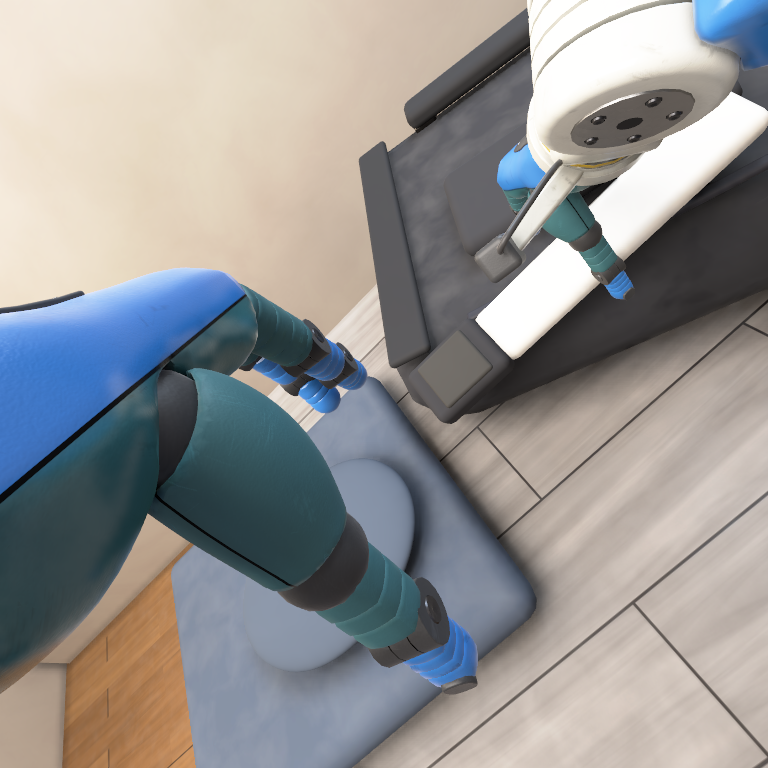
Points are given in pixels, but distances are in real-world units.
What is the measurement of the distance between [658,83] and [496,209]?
0.332 metres

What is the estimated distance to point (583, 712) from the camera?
1.306ft

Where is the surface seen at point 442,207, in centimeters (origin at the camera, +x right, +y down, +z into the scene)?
(7.1, -21.6, 58.1)

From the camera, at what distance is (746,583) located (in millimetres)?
375

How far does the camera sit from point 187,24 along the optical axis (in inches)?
41.76

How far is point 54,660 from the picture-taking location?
2.092 metres

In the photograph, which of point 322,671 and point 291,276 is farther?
point 291,276

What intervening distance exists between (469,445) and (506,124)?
0.394m

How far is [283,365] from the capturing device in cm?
16.7

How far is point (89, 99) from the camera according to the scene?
1.063 metres

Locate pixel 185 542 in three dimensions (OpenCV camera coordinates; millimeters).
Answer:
(-842, 673, 2017)

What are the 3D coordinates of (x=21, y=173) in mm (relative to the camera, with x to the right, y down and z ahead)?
(-829, -481, 1086)

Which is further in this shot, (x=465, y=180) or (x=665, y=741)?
(x=465, y=180)

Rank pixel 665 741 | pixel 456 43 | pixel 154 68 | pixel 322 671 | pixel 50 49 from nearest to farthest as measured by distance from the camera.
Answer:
1. pixel 665 741
2. pixel 322 671
3. pixel 50 49
4. pixel 154 68
5. pixel 456 43

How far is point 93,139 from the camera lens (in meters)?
1.106

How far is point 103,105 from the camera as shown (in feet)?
3.540

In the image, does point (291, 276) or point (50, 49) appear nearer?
point (50, 49)

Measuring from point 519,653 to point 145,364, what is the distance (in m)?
0.477

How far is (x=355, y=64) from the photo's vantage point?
4.100 feet

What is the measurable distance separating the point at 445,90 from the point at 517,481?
0.531 meters

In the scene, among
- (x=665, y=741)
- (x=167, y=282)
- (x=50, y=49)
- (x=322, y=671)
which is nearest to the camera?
(x=167, y=282)

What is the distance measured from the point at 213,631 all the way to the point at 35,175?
3.621 ft

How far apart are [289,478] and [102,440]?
3.4 centimetres
